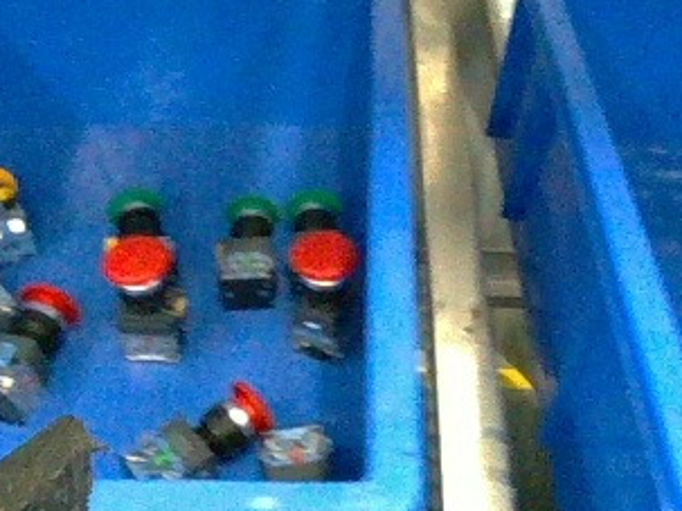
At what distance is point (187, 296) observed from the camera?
1.897ft

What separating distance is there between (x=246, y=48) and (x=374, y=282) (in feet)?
1.206

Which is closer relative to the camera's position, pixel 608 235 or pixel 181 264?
pixel 608 235

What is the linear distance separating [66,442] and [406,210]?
0.333 metres

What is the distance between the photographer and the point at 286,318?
0.566 meters

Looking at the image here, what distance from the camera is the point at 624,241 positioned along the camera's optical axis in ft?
1.235

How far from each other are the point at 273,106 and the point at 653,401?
1.556ft

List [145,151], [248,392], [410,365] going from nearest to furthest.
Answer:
[410,365]
[248,392]
[145,151]

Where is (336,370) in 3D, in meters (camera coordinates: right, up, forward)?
(-0.002, -0.068, 0.531)

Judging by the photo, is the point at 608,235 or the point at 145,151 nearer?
the point at 608,235

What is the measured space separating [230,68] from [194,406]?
0.993 feet

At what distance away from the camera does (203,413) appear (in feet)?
1.664

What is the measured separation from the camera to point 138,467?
459 millimetres

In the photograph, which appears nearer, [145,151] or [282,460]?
[282,460]

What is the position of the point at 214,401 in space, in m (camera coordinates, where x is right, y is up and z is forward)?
(-0.071, -0.083, 0.514)

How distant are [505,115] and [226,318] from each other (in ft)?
0.803

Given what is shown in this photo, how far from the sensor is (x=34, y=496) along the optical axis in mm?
87

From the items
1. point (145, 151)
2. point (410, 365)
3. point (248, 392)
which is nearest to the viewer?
point (410, 365)

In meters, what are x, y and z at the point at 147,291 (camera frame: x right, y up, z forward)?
(-0.112, -0.021, 0.525)

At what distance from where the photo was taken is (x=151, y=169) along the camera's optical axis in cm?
69.2

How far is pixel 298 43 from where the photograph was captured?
0.692 metres

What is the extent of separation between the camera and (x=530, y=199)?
57.0 cm

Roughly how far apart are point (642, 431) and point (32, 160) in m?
0.537
